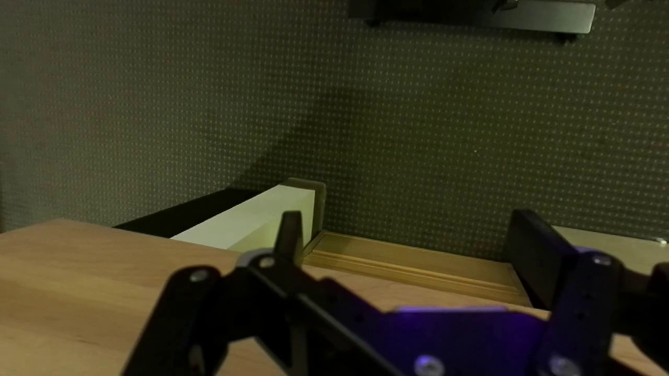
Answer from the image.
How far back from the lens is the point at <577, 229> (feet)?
4.1

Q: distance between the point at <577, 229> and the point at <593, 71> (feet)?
1.6

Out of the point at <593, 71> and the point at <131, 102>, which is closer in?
point at <593, 71>

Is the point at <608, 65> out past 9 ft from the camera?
no

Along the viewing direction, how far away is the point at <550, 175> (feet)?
4.1

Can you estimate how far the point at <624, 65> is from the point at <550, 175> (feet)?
1.2

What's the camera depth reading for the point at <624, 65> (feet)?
3.8

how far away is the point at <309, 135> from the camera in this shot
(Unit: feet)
4.6

